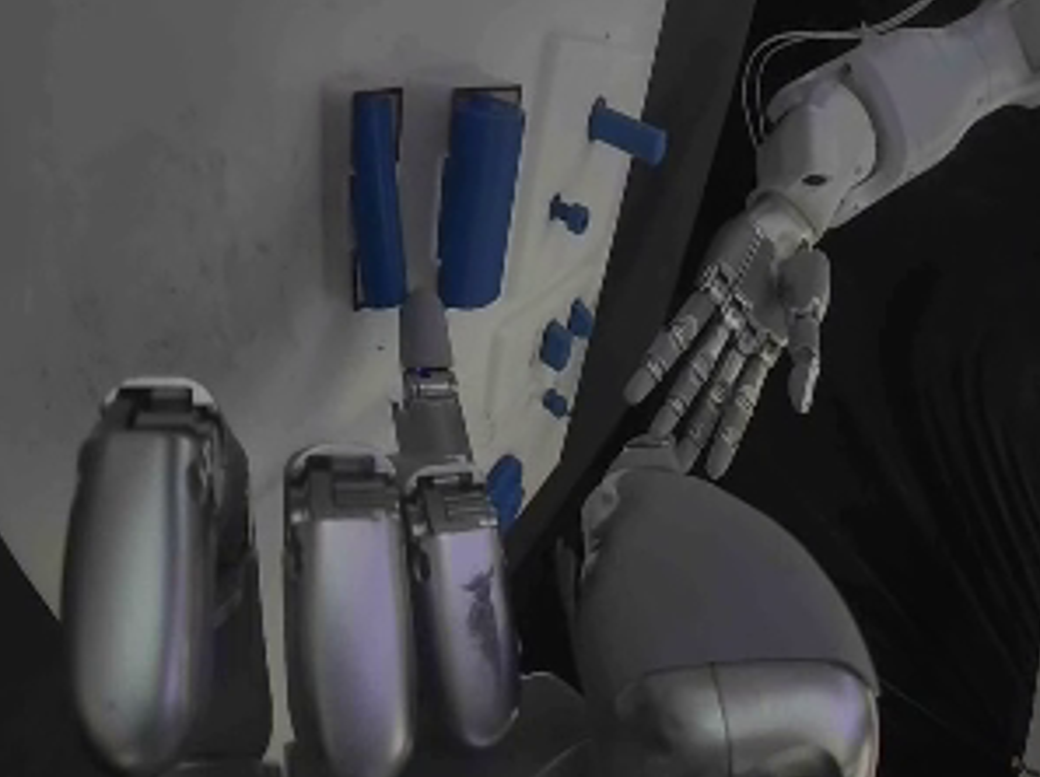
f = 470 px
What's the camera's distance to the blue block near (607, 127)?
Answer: It's about 24.4 centimetres away.
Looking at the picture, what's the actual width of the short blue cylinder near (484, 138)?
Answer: I'd estimate 2.6 centimetres.
